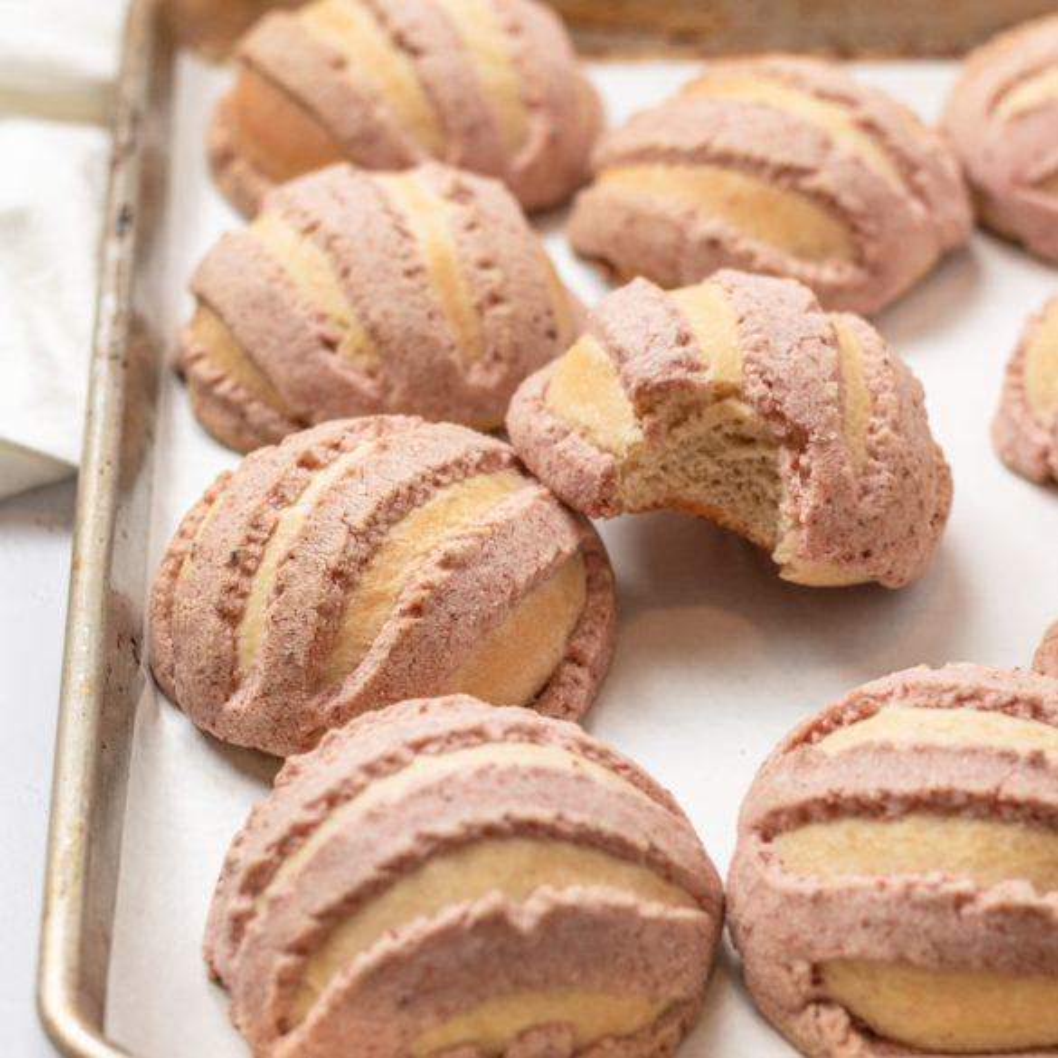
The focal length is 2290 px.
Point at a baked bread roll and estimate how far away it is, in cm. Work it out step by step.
Position in the image: (375, 586)
Edge pixels: (151, 608), (606, 561)
Apparent span = √((606 − 151)² + (608 − 561)²) = 457 px
True span ≈ 9.2 cm
Depth = focal length × true span / apparent span = 2290 × 9.2 / 457 = 46.1 cm
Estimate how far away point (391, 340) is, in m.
0.510
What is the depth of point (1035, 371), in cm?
52.9
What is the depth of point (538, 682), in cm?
47.3
